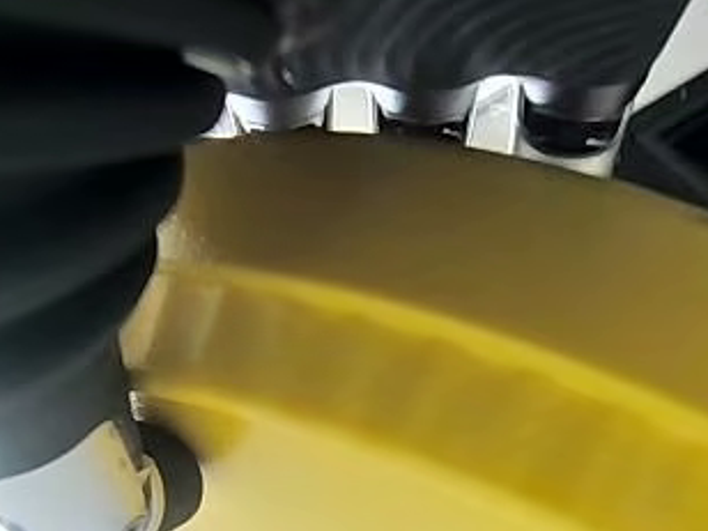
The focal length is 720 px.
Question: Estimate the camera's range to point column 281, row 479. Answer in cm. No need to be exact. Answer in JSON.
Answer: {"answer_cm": 12}

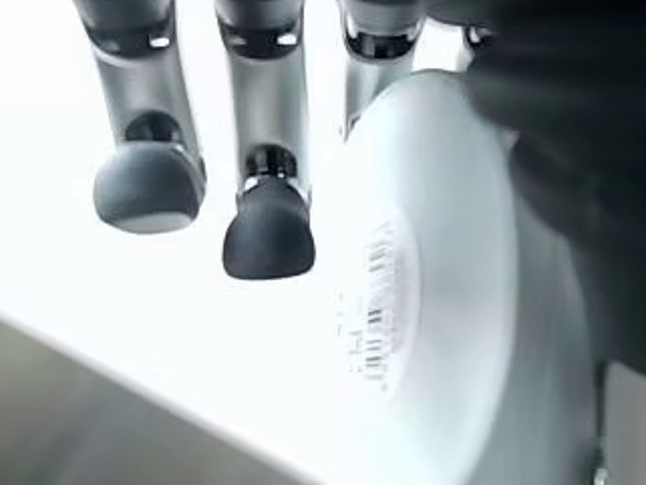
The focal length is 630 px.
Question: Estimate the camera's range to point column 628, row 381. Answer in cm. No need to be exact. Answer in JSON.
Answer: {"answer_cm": 7}

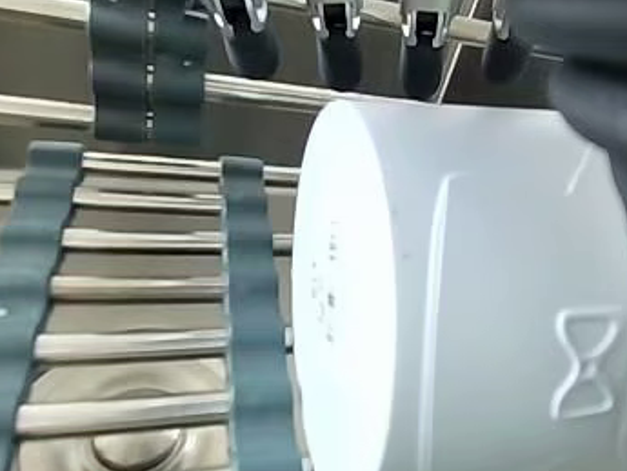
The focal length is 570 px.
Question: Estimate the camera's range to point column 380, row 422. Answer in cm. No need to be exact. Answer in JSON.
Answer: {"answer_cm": 9}

